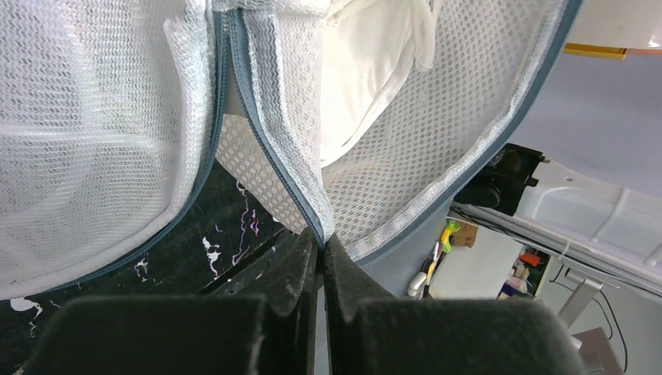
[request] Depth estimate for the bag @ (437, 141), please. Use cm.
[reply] ~19.4 cm
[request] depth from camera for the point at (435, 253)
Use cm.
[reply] ~84.2 cm
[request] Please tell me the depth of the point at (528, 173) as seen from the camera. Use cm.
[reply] ~41.8 cm
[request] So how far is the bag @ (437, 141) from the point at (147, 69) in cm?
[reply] ~15.0 cm
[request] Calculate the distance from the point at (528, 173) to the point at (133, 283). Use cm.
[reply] ~43.5 cm
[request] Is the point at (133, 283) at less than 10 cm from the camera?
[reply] nope
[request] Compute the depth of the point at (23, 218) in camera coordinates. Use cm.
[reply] ~13.9 cm
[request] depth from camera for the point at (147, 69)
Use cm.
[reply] ~13.3 cm
